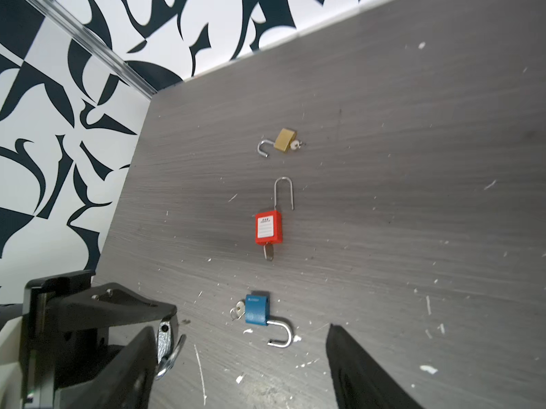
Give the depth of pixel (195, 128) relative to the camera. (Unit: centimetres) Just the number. 56.1
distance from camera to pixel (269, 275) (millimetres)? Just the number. 353
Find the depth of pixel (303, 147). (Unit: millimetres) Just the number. 400
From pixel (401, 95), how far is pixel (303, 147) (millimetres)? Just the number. 149
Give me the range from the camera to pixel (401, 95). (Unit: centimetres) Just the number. 35.6
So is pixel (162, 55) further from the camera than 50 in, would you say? no
